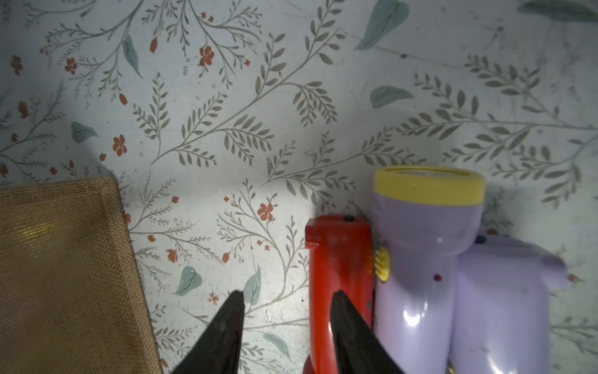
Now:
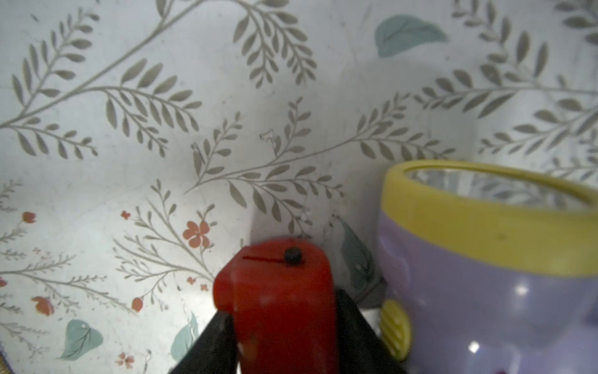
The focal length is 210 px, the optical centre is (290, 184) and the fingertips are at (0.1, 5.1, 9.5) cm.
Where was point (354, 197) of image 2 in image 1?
[362, 189]
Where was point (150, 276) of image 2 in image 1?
[235, 239]
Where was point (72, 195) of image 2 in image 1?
[199, 187]
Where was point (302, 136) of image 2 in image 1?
[329, 153]
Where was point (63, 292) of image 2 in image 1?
[184, 247]
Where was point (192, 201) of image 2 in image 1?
[264, 191]
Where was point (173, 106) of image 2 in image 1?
[258, 137]
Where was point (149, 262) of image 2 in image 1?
[236, 229]
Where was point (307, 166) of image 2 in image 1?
[332, 170]
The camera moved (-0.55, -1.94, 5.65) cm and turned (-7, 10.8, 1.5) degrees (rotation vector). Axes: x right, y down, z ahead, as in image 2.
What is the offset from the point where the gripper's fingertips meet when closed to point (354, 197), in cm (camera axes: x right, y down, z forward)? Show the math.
Same point in image 1: (362, 189)
Lens distortion: small
Corrected for the turn = (362, 189) rotated by (7, -10.8, -1.5) degrees = (320, 162)
Disparity in y = 162 - 197 = -35 px
Pixels from centre = 162 - 184 = -22 px
Depth = (focal length × move down - pixels from centre × move ahead) / disparity = (210 × (-1.94) - (-22) × 5.65) / (-35) = (-407.4 - (-124.3)) / (-35) = -283.1 / (-35) = 8.1 cm
Right of the camera = (x - centre x) × depth / focal length = (354 - 290) × 8.1 / 210 = 2.5 cm
Down from the camera = (y - centre y) × depth / focal length = (197 - 184) × 8.1 / 210 = 0.5 cm
From the fingertips = (right, down, depth) - fingertips = (2.5, 0.5, 8.1) - (0.1, 5.1, 9.5) = (2.4, -4.6, -1.4) cm
If I closed now, would that point be between the fingertips? no
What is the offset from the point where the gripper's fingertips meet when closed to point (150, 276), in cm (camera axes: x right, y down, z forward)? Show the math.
Same point in image 1: (235, 239)
Lens distortion: small
Corrected for the turn = (235, 239) rotated by (7, -10.8, -1.5) degrees = (193, 217)
Disparity in y = 217 - 276 = -59 px
Pixels from centre = 217 - 184 = 33 px
Depth = (focal length × move down - pixels from centre × move ahead) / disparity = (210 × (-1.94) - 33 × 5.65) / (-59) = (-407.4 - 186.45) / (-59) = -593.85 / (-59) = 10.1 cm
Right of the camera ≈ -6.8 cm
Down from the camera ≈ 4.2 cm
From the fingertips = (right, down, depth) - fingertips = (-6.8, 4.2, 10.1) - (0.1, 5.1, 9.5) = (-6.9, -0.9, 0.6) cm
If I closed now, would that point be between the fingertips? no
